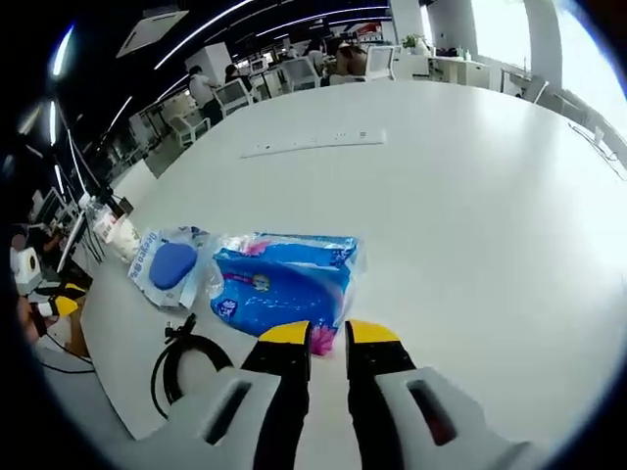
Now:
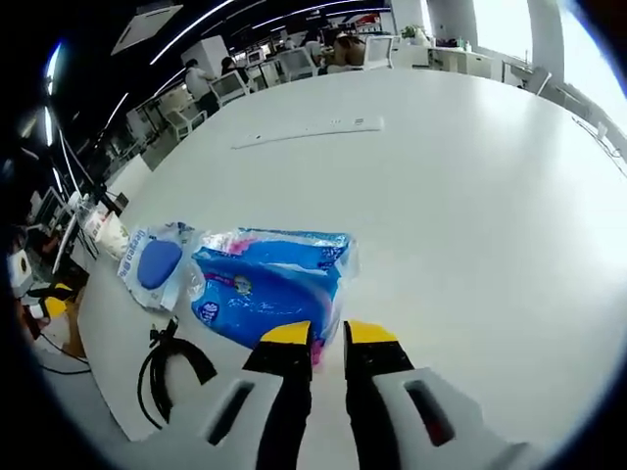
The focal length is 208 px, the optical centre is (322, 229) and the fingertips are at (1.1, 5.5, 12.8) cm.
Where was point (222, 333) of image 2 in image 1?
[241, 328]
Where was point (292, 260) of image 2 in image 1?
[307, 260]
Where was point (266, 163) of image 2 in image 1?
[276, 173]
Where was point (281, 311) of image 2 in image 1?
[298, 305]
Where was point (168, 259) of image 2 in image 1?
[183, 261]
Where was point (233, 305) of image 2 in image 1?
[252, 303]
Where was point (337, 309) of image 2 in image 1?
[348, 302]
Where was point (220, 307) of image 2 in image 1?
[239, 305]
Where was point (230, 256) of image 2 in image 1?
[250, 256]
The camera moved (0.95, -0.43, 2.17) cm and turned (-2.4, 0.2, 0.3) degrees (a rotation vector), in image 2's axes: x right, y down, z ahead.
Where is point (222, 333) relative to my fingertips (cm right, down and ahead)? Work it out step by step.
Match in image 1: (241, 328)
Lens distortion: too large to triangulate
Depth by eye ≈ 14.2 cm
Right of the camera ≈ -8.3 cm
Down from the camera ≈ 8.6 cm
Offset = (right, down, depth) - fingertips = (-8.3, 8.6, 14.2) - (1.1, 5.5, 12.8) = (-9.4, 3.1, 1.4) cm
Between the fingers? no
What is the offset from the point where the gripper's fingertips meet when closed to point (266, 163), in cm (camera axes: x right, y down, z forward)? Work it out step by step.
Match in image 1: (276, 173)
Lens distortion: small
Corrected for the turn = (276, 173) rotated by (2.4, -0.2, -0.3) degrees = (274, 164)
Shift in x = 274 - 266 = 8 px, too small to triangulate
Depth by eye ≈ 29.6 cm
Right of the camera ≈ -8.4 cm
Down from the camera ≈ -10.1 cm
Offset = (right, down, depth) - fingertips = (-8.4, -10.1, 29.6) - (1.1, 5.5, 12.8) = (-9.5, -15.6, 16.8) cm
Between the fingers? no
